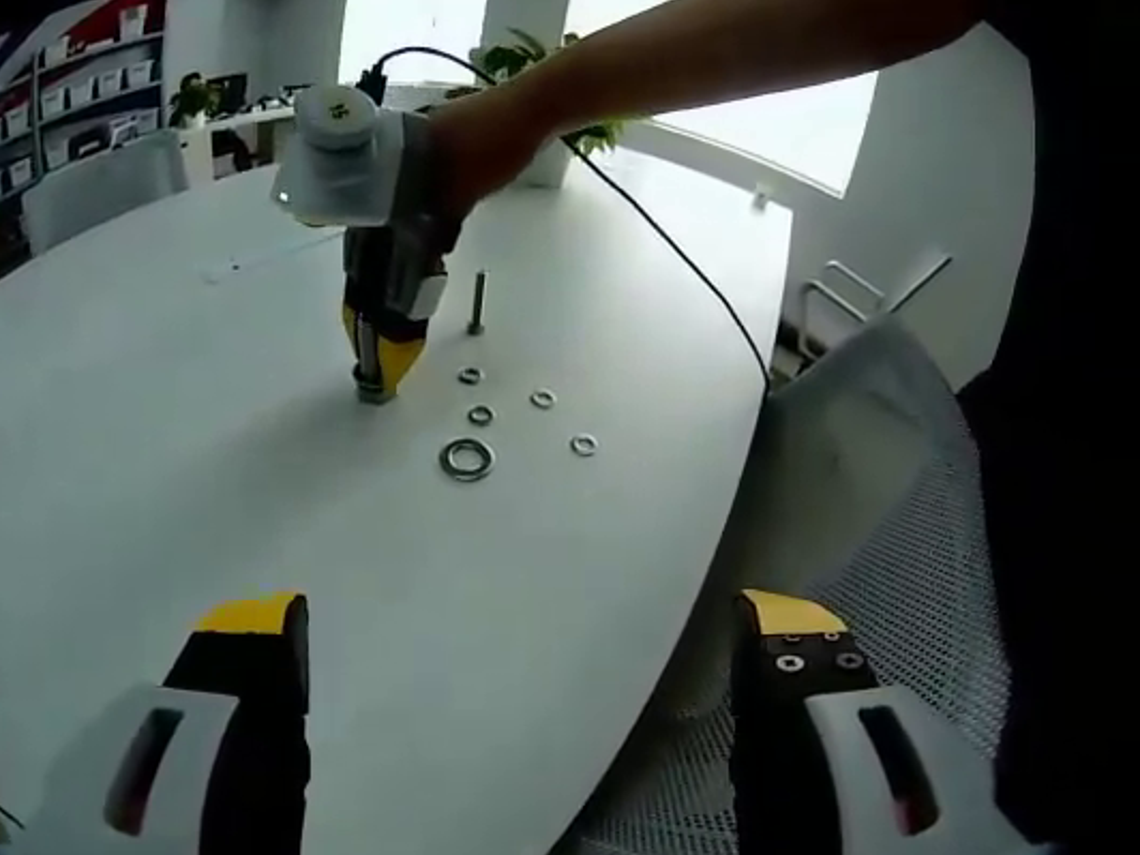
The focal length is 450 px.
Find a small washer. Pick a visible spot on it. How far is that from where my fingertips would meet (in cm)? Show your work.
Where the fingertips would meet: at (521, 617), depth ≈ 11.6 cm
Small washer: at (466, 474), depth ≈ 28.5 cm
Ahead = object depth − fingertip depth = 28.5 − 11.6 = 16.9 cm
Right of the fingertips ≈ -3.1 cm
Down from the fingertips ≈ -1.4 cm
Distance = √(ahead² + right² + down²) = √(16.9² + (-3.1)² + (-1.4)²) = 17.2 cm
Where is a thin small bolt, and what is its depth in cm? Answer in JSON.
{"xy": [478, 286], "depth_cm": 38.6}
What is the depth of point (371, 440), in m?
0.295
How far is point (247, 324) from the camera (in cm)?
38.1
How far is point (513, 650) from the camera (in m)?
0.201
